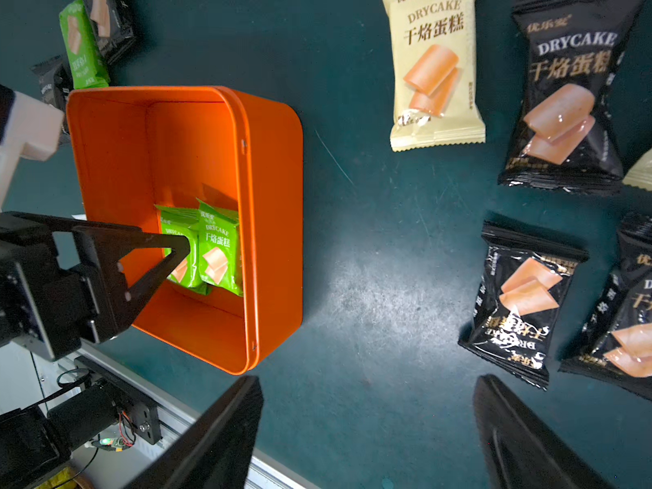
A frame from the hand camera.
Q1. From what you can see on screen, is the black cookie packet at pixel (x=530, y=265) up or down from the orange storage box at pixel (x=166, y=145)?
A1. down

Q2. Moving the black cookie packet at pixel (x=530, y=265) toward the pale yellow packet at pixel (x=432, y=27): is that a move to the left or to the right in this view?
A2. left

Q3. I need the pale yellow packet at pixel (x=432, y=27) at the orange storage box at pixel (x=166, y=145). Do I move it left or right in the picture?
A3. left

